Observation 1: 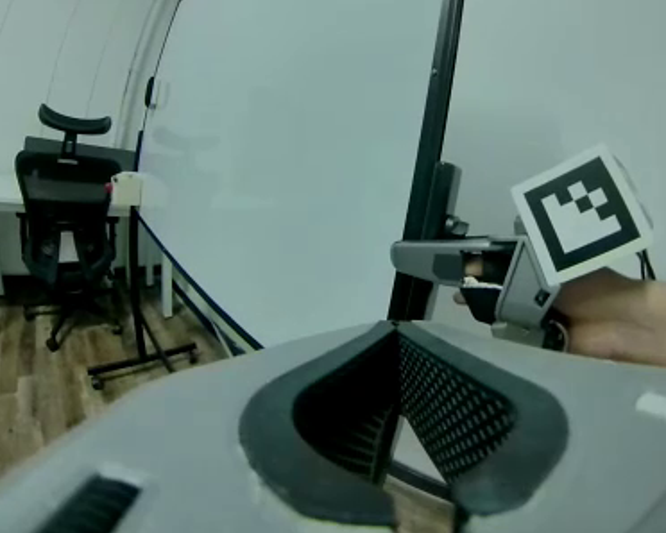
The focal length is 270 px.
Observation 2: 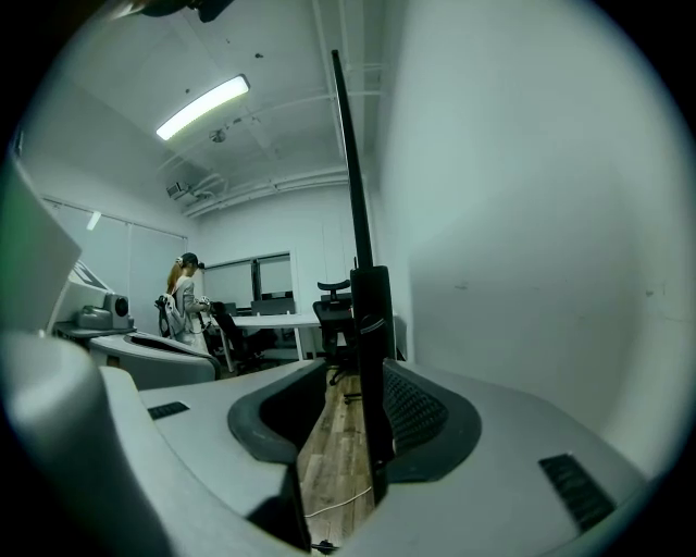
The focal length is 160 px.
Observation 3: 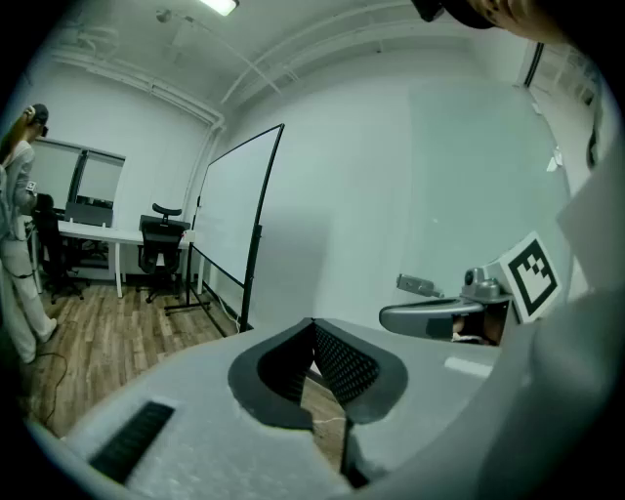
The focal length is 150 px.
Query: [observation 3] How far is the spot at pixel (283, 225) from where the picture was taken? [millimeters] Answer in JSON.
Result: {"estimate_mm": 1299}
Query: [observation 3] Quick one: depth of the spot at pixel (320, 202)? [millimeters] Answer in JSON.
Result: {"estimate_mm": 1109}
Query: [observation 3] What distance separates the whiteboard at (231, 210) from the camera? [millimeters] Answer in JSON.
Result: {"estimate_mm": 827}
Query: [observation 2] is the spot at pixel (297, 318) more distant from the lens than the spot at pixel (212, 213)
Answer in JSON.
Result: {"estimate": false}
